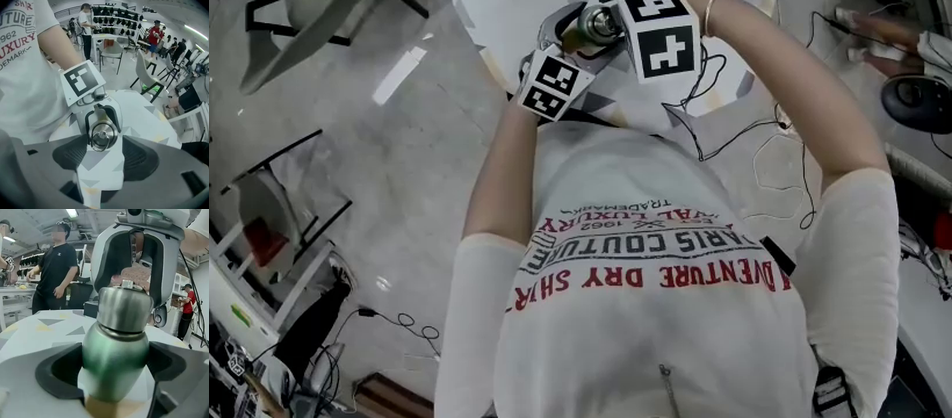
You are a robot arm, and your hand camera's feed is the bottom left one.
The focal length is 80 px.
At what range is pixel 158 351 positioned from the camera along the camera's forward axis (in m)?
0.070

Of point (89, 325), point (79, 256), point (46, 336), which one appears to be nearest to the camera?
point (46, 336)

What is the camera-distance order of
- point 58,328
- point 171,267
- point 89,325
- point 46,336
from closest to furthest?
point 171,267, point 46,336, point 58,328, point 89,325

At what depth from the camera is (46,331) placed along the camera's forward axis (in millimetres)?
209

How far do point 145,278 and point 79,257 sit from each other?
199.3cm

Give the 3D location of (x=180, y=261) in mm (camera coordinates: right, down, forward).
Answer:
(2745, -1880, 1634)

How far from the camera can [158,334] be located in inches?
11.00

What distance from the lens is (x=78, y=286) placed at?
1.661m

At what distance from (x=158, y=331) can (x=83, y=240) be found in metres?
3.108

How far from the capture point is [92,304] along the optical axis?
0.380 meters

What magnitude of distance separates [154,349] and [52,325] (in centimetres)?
30.0

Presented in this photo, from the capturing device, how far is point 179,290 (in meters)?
1.759

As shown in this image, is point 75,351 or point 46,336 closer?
point 75,351

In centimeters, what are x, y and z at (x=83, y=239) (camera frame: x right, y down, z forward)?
(-77.5, -239.9, 188.6)

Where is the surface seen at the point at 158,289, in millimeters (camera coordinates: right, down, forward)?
(59, -26, 69)

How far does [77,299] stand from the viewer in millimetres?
1668

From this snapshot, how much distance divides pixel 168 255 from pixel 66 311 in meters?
0.474

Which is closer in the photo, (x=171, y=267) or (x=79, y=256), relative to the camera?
(x=171, y=267)

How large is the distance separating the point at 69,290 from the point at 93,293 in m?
0.806

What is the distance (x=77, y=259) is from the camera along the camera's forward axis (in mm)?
1622

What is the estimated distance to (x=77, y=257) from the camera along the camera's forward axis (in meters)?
1.611

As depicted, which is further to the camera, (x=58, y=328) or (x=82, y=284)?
(x=82, y=284)

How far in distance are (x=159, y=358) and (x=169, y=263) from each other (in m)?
0.114
